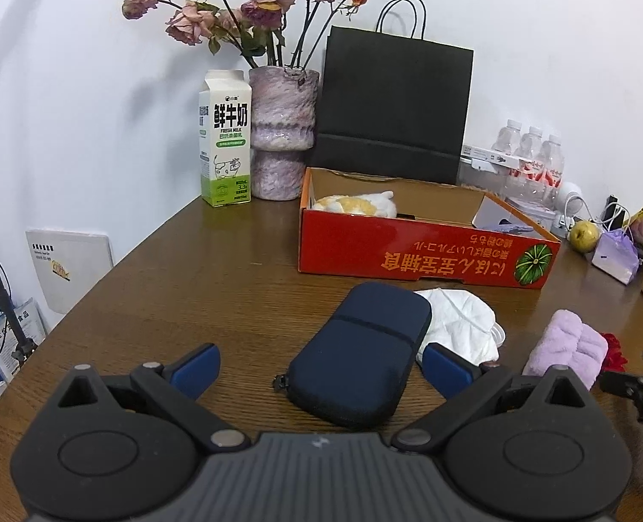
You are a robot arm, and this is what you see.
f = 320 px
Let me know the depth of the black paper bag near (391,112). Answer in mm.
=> approx. 490 millimetres
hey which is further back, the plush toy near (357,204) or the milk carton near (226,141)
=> the milk carton
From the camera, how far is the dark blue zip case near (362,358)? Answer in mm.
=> approx. 194 millimetres
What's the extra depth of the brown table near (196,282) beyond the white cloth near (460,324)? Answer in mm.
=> approx. 75 millimetres
